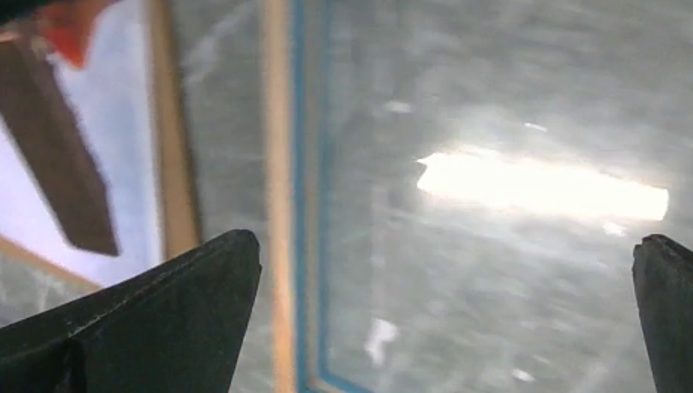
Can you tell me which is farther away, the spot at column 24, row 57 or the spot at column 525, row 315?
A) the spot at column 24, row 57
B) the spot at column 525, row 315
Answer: A)
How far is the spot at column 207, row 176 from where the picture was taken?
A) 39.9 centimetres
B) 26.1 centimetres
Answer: A)
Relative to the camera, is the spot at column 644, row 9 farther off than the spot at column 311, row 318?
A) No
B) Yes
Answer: A)
